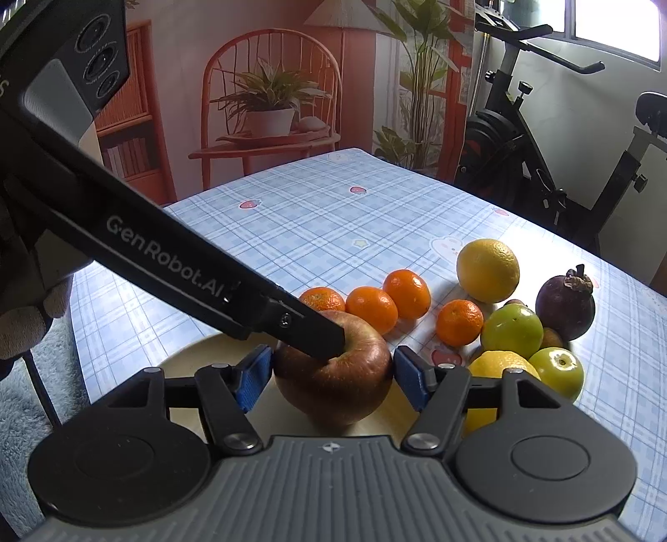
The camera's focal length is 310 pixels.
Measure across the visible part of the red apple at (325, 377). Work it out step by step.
Physical size ≈ 4.9 cm
Opposite edges: (291, 403), (381, 336)
Size in the image = √((381 - 291)² + (403 - 336)²) = 112 px
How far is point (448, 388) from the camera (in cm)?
8.1
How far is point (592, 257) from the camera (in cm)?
32.8
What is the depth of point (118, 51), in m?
0.089
